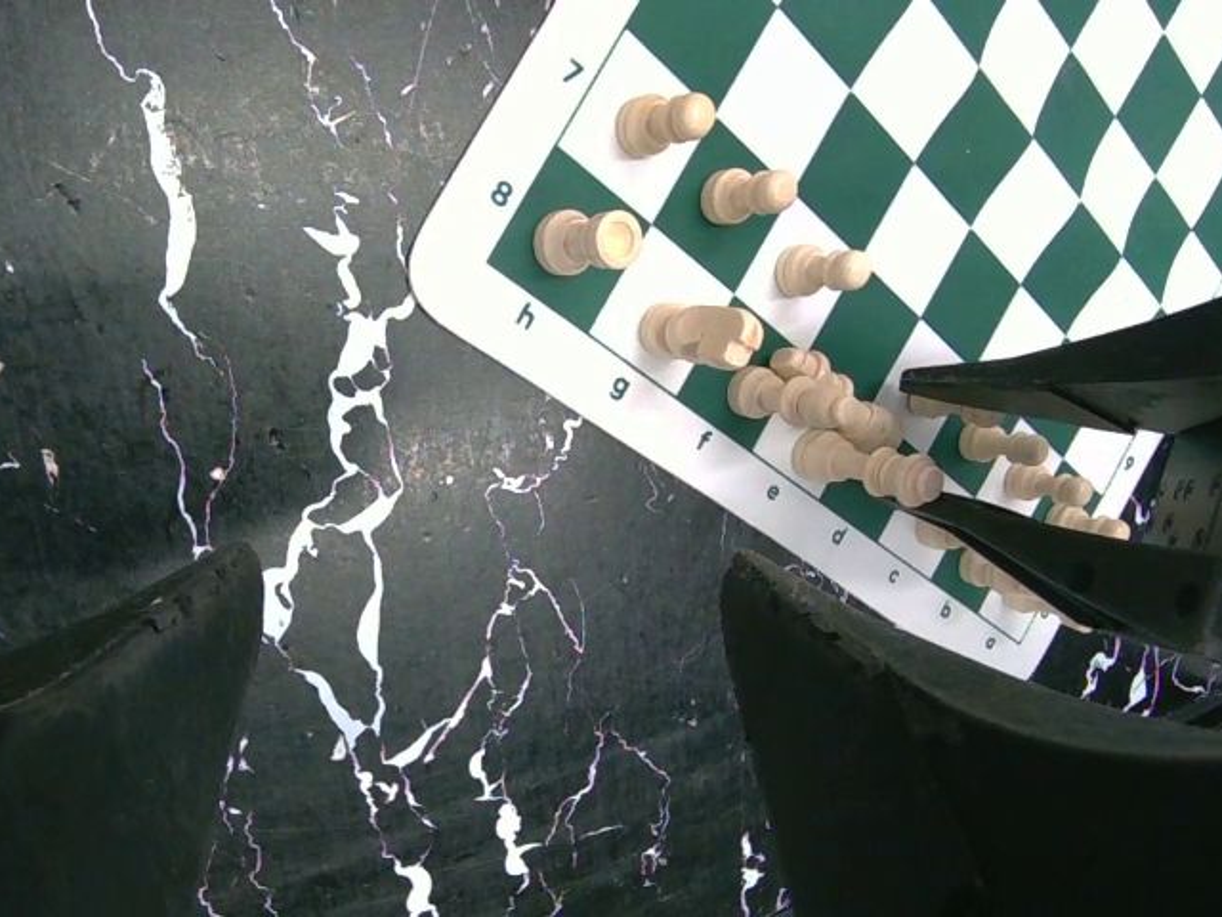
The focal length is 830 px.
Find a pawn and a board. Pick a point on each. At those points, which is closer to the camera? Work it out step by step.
Pawn: at (661, 123), depth ≈ 21.3 cm
Board: at (1054, 151), depth ≈ 29.5 cm
Comparison: 21.3 < 29.5
Closer: pawn
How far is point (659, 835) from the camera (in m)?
0.294
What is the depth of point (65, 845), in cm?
8.2
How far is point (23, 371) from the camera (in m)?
0.182
